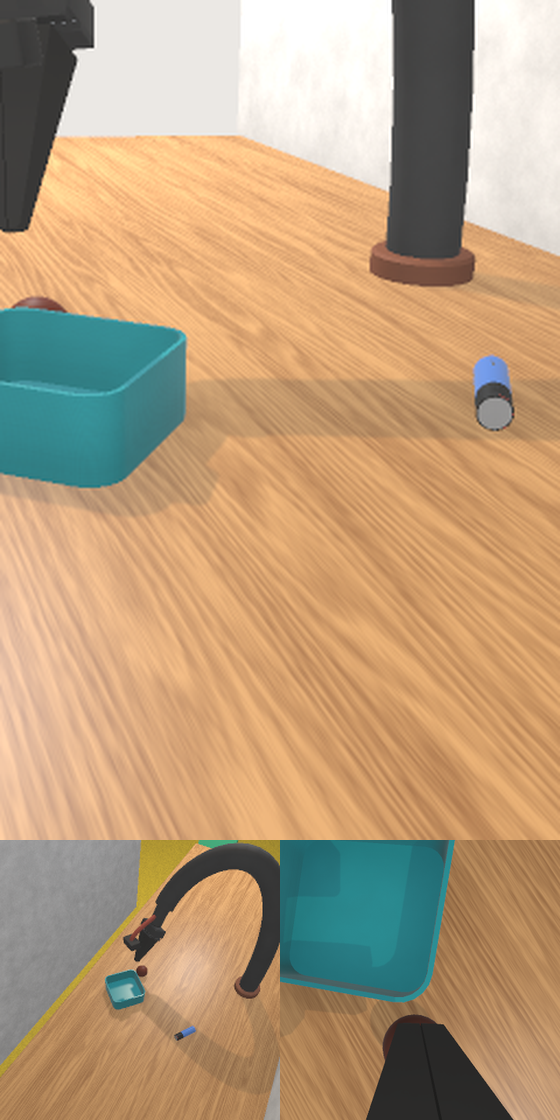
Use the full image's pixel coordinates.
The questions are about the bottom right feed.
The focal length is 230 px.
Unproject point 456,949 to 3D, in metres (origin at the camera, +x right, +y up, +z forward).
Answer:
(0.025, 0.022, 0.171)

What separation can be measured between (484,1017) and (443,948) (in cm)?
5.8

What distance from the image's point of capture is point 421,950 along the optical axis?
169mm

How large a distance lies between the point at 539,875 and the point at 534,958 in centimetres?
5.7

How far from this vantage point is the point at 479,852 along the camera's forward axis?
170mm

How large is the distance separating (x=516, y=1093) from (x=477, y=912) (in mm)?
131

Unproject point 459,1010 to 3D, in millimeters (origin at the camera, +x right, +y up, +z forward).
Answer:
(28, -22, 172)

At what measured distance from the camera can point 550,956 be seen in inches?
6.71

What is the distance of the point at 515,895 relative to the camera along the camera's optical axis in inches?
6.70

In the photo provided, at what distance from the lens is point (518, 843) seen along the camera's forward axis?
170 millimetres

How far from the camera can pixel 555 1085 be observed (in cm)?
17.1

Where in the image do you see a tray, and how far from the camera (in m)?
(348,914), 0.169 m

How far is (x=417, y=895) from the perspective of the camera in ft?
0.552

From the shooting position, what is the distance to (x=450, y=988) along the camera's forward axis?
0.172 meters
